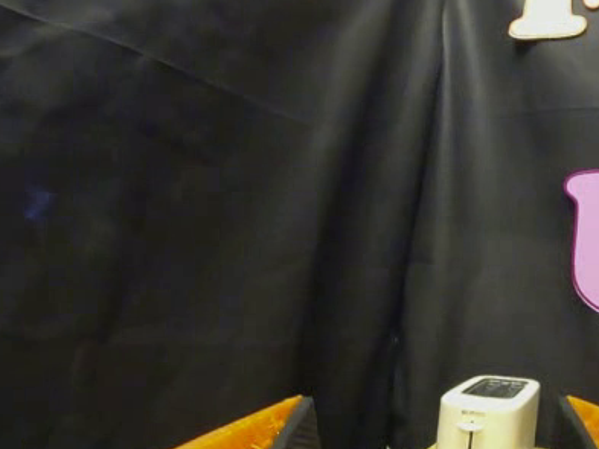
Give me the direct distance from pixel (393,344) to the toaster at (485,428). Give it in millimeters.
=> approx 324 mm
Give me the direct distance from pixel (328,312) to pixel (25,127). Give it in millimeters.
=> approx 539 mm
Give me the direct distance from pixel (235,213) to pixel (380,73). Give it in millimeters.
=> approx 434 mm
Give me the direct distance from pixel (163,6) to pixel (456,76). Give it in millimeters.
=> approx 654 mm
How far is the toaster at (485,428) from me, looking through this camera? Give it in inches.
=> Close to 23.1 in.
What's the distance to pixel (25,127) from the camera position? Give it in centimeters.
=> The camera is 43.0 cm from pixel (25,127).
